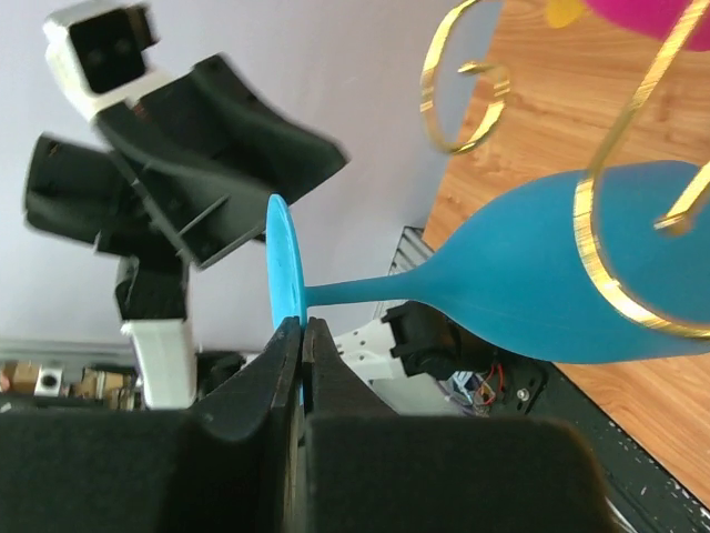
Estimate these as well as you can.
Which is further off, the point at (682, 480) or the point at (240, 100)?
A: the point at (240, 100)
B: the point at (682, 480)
B: the point at (682, 480)
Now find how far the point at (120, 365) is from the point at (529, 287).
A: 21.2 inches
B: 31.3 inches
B: 31.3 inches
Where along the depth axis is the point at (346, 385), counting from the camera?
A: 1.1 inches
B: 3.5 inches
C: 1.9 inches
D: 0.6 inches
B: 3.5 inches
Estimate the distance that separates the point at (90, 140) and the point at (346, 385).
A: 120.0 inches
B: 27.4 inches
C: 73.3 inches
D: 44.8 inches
B: 27.4 inches
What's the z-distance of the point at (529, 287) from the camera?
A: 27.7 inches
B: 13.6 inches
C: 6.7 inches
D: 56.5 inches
C: 6.7 inches
